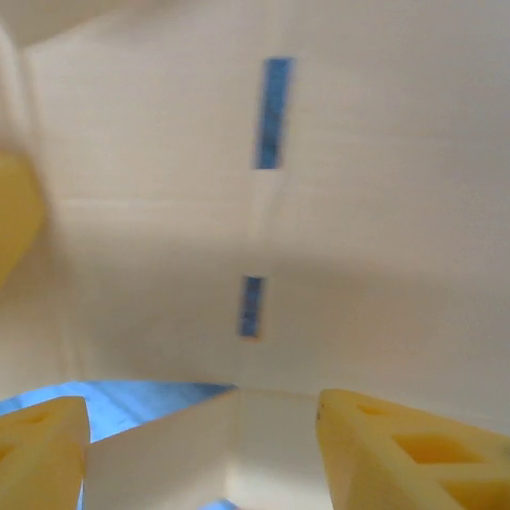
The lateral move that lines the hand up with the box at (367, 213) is 3.5 cm to the right.
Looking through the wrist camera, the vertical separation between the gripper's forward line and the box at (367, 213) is 4.2 cm up.
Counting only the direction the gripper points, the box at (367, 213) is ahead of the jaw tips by 1.5 cm.
